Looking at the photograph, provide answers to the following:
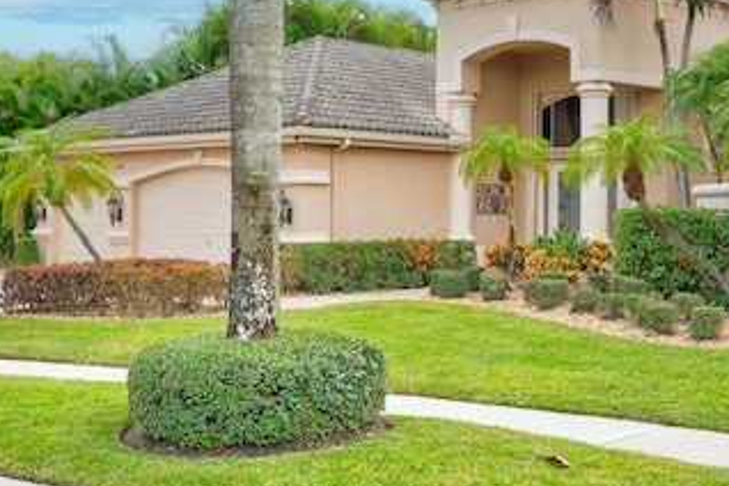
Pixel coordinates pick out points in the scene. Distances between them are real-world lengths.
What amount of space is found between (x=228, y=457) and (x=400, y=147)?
1641cm

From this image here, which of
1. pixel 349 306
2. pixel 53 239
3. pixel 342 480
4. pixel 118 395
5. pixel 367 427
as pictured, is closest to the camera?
pixel 342 480

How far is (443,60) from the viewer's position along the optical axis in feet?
83.1

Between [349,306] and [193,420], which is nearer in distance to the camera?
[193,420]

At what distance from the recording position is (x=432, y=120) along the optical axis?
25.5m

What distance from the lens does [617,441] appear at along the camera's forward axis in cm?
896

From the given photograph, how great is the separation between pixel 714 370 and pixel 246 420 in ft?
18.5

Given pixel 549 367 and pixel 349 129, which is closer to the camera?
pixel 549 367

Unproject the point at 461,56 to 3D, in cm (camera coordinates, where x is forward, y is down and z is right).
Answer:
(2486, -392, 205)

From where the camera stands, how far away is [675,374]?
1175cm

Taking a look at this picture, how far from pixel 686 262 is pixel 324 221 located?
8.06 m

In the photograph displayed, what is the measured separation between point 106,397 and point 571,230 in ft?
45.6

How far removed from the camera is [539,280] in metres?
18.0

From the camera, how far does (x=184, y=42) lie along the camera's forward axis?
3847 centimetres

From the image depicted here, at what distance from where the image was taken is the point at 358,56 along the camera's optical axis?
27925 millimetres

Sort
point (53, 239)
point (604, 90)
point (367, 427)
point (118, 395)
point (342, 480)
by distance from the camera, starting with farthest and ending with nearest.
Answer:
point (53, 239) → point (604, 90) → point (118, 395) → point (367, 427) → point (342, 480)

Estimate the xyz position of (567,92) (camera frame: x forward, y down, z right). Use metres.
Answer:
(25.66, -3.27, 4.42)

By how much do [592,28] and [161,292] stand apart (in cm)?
981

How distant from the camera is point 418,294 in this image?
21577 millimetres

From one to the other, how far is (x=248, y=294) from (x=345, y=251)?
12929 mm

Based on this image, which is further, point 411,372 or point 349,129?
point 349,129

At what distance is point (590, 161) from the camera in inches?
638

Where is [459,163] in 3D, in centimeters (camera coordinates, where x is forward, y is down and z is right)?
(2271, -152, 183)
